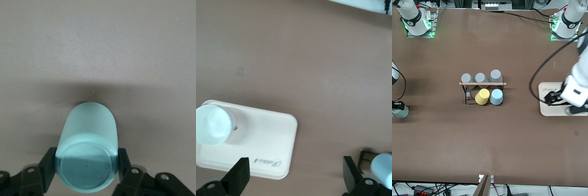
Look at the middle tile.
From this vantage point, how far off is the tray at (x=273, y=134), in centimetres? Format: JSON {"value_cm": 52.4}
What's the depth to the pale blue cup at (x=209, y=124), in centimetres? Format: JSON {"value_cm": 51.7}
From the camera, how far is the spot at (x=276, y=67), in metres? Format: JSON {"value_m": 0.513}
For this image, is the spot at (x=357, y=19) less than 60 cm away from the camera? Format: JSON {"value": true}
